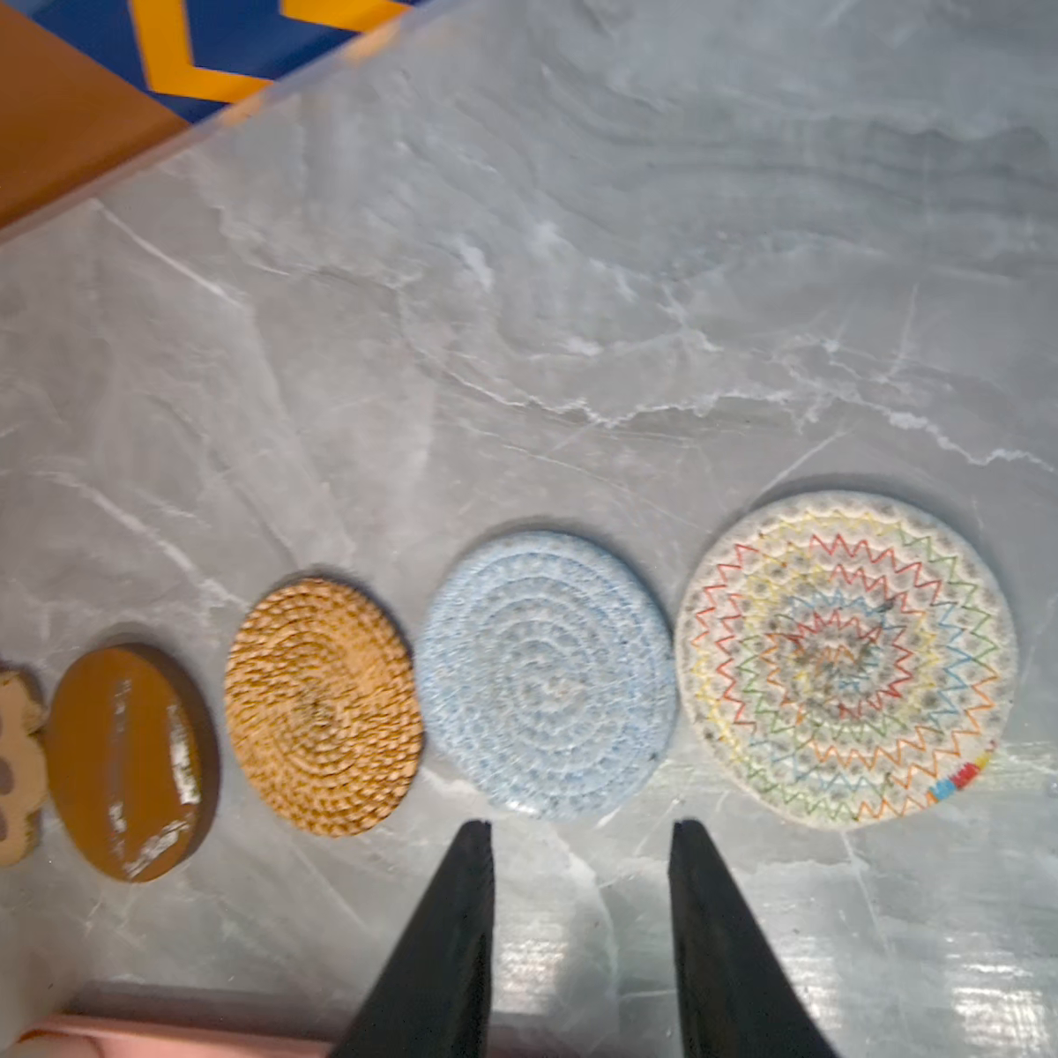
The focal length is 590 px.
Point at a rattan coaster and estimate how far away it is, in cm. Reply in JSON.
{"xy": [844, 622], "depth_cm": 19.7}
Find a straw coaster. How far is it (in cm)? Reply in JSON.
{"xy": [321, 703], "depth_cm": 26.4}
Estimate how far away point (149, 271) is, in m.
0.30
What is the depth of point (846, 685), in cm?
19.7
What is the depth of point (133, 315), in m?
0.30
